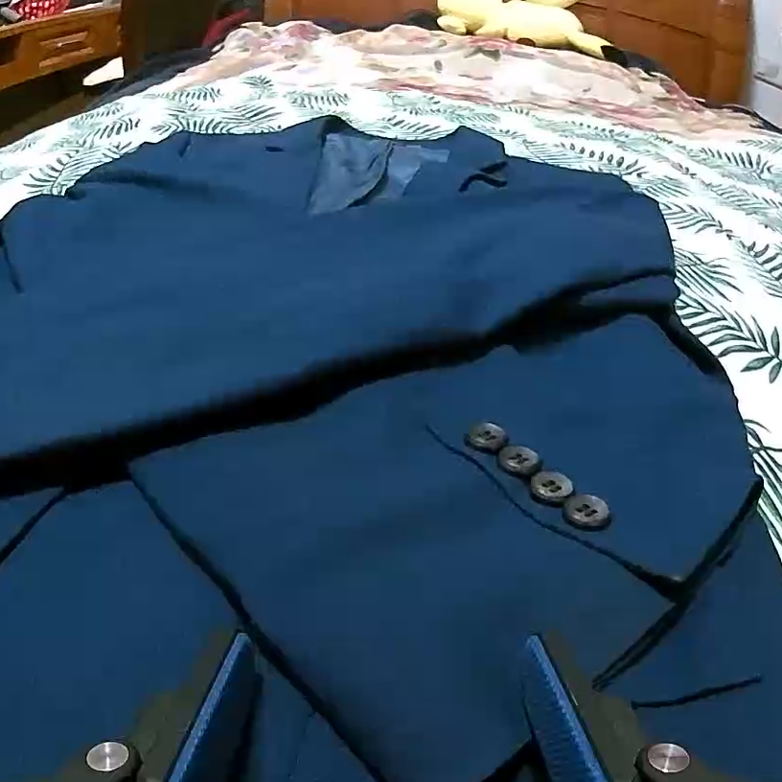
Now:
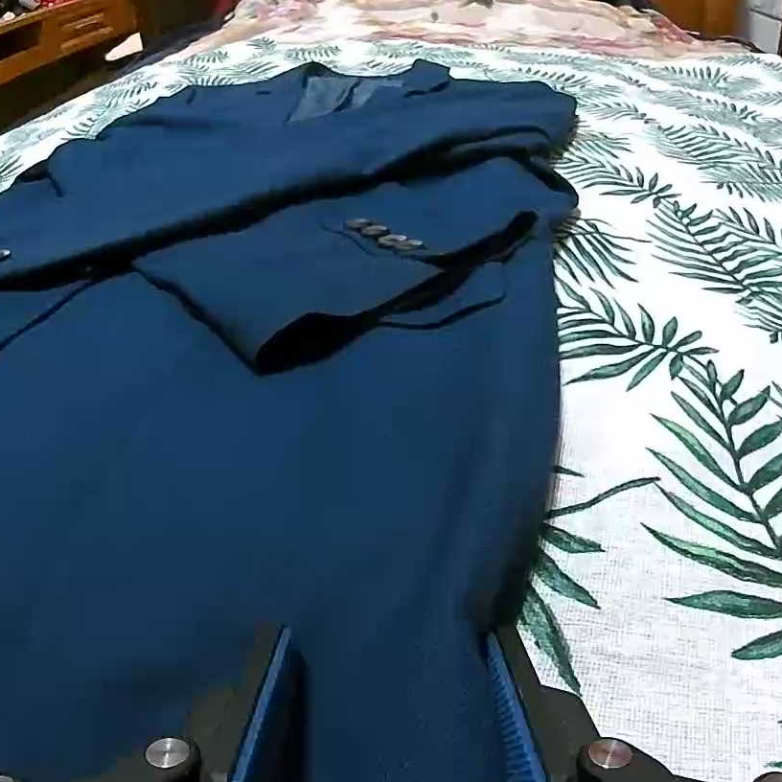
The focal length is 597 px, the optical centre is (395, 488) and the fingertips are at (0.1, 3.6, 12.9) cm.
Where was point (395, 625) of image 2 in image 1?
out of view
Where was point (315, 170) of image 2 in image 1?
[408, 326]
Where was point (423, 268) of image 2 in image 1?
[641, 591]
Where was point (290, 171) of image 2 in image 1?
[368, 322]
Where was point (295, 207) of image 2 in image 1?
[379, 384]
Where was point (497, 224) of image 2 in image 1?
[724, 509]
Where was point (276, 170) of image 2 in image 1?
[342, 313]
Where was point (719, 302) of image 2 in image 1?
out of view
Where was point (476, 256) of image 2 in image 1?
[704, 568]
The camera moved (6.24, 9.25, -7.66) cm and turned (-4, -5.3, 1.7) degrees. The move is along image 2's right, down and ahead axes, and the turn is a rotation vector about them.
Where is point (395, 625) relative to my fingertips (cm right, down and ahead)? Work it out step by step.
Match in image 1: out of view, so can't triangulate
Depth ~ 12.6 cm
Right of the camera = (x - centre x) * depth / focal length = (395 - 395) * 12.6 / 597 = 0.0 cm
Down from the camera = (y - centre y) * depth / focal length = (625 - 488) * 12.6 / 597 = 2.9 cm
From the fingertips = (right, down, depth) - fingertips = (0.0, 2.9, 12.6) - (0.1, 3.6, 12.9) = (-0.1, -0.7, -0.3) cm
Is that point where the fingertips would close? yes
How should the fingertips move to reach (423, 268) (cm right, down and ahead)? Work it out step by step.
Match in image 1: (641, 591)
Lens distortion: noticeable, but triangulation still works here
Corrected for the turn = (641, 591) rotated by (4, 5.3, -1.7) degrees = (708, 544)
Shift in x = 708 - 423 = 285 px
Pixels from centre = 708 - 395 = 313 px
Depth = (focal length * move right - pixels from centre * move ahead) / shift = (597 * 6.24 - 313 * (-7.66)) / 285 = (3725.28 - (-2397.58)) / 285 = 6122.86 / 285 = 21.5 cm
Right of the camera ~ 1.0 cm
Down from the camera ~ -8.3 cm
From the fingertips = (right, down, depth) - fingertips = (1.0, -8.3, 21.5) - (0.1, 3.6, 12.9) = (0.9, -11.9, 8.6) cm
Is that point where the fingertips would close? no
